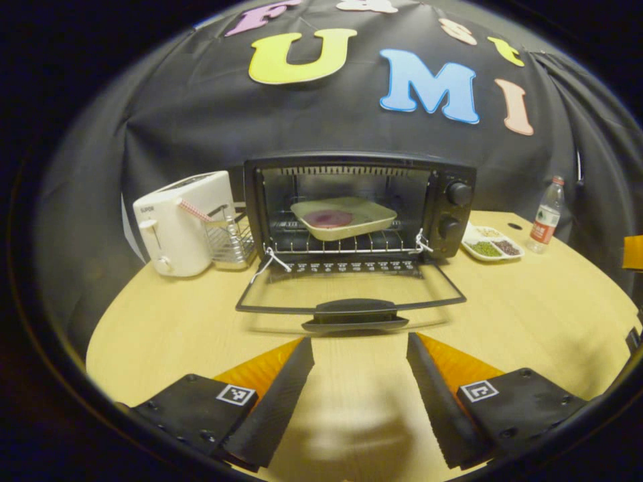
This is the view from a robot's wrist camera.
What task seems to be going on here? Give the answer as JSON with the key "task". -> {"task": "putting a tray of food into an oven or taking it out"}
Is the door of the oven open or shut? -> The oven door is open.
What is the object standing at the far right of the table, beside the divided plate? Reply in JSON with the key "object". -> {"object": "plastic bottle"}
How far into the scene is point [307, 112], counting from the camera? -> The camera's distance to point [307, 112] comes out to 52.4 cm.
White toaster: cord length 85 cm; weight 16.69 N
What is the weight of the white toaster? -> The white toaster's weight is 16.69 N.
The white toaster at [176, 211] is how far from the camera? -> The range from the camera to the white toaster at [176, 211] is 30.1 cm.
